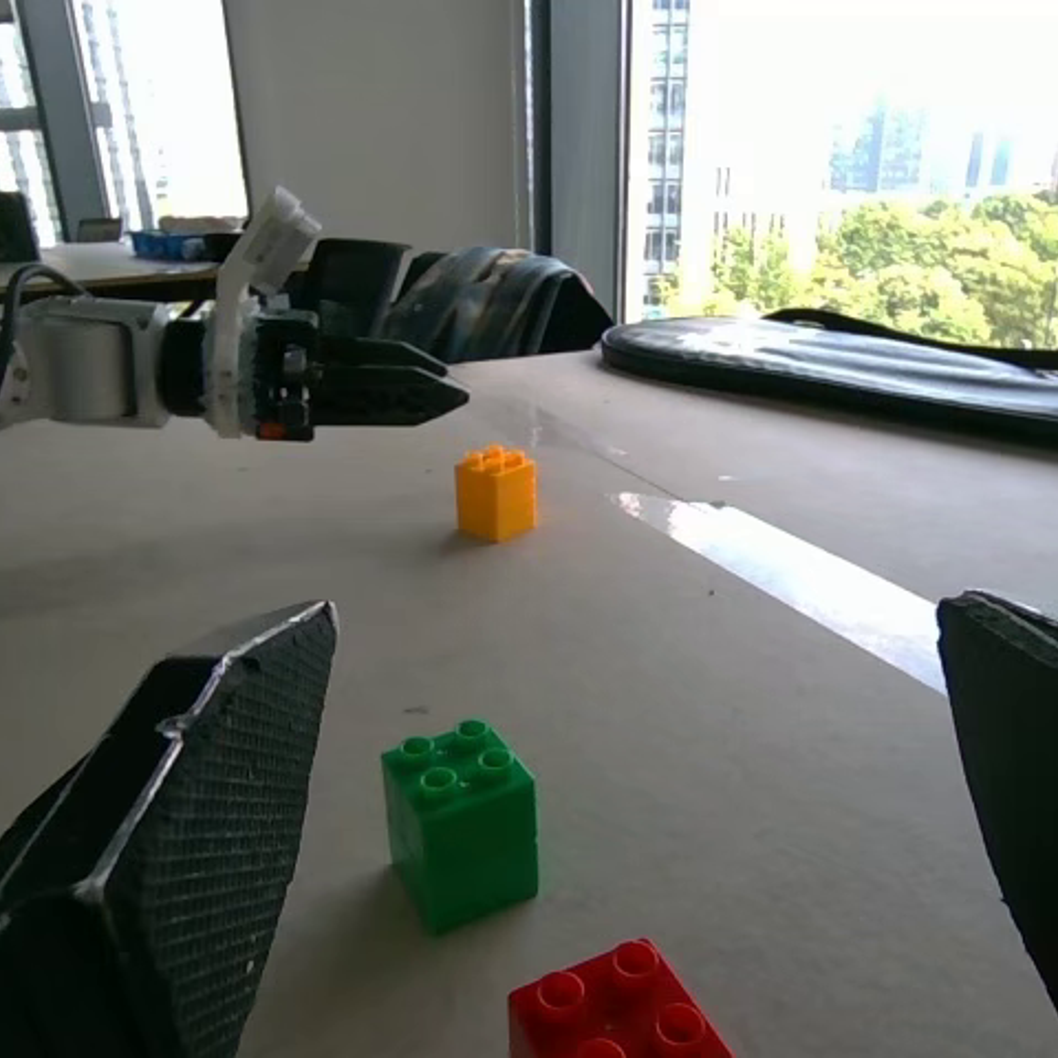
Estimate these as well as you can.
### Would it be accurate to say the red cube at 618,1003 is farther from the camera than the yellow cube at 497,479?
no

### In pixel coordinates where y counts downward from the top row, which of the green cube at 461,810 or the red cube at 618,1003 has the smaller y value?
the green cube

